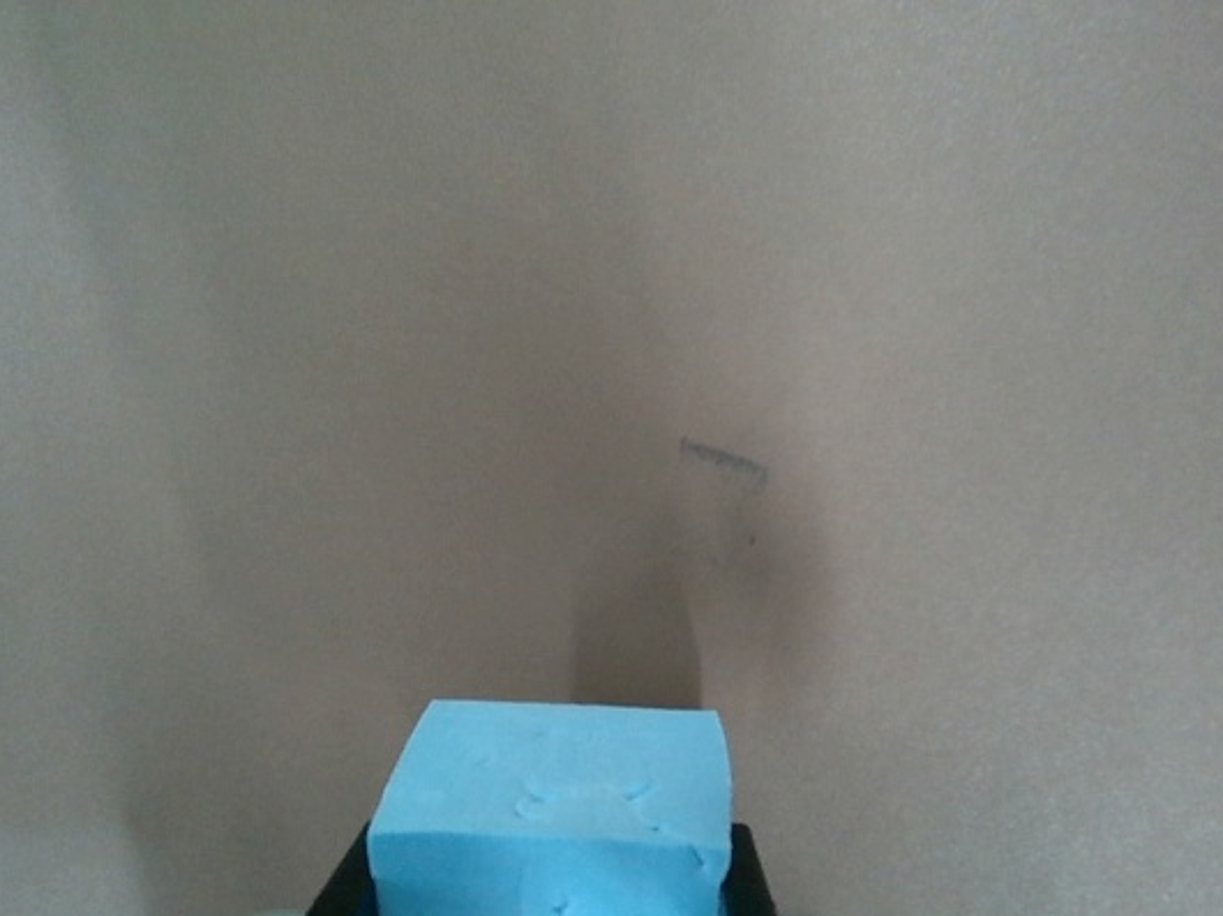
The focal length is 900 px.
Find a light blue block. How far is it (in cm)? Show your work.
Pixel: (550, 836)
Edge pixels: (379, 902), (720, 915)
Size in the image = √((720 − 379)² + (915 − 902)²) = 341 px
True size ≈ 5.2 cm
Depth = focal length × true size ÷ size in the image = 900 × 5.2 ÷ 341 = 13.7 cm
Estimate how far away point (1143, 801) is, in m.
0.184
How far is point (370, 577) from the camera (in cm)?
21.5
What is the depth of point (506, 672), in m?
0.211
